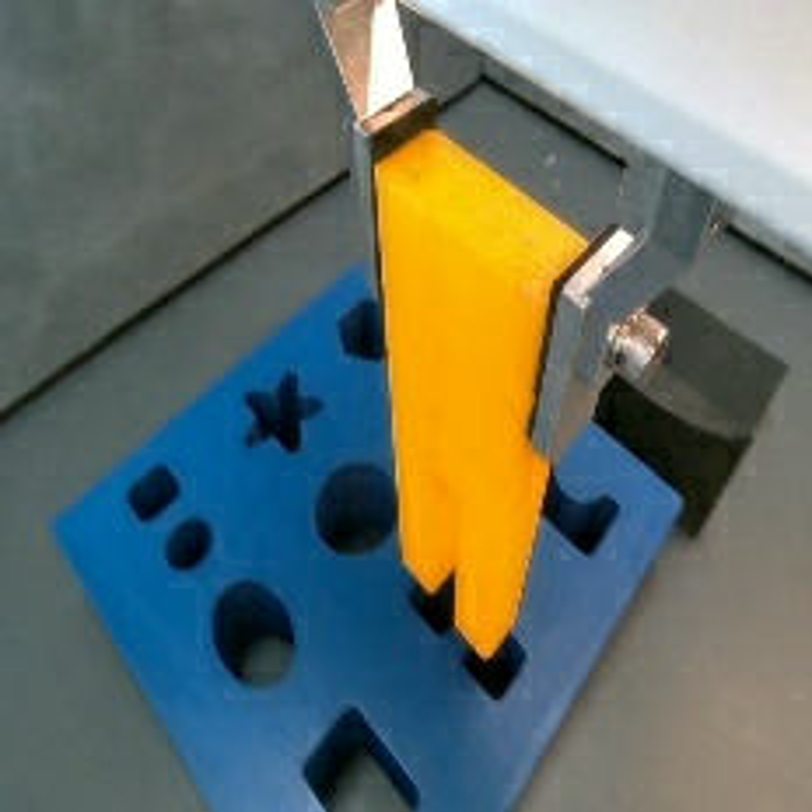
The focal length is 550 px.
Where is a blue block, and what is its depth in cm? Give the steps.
Pixel: (211, 544)
Endpoints: (126, 463), (550, 737)
Span in pixels = √((550 - 126)² + (737 - 463)²) = 505 px
Real span ≈ 22.9 cm
Depth = focal length × real span / span in pixels = 550 × 22.9 / 505 = 24.9 cm
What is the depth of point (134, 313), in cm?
39.8
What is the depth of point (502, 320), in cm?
11.6
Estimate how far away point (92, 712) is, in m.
0.27
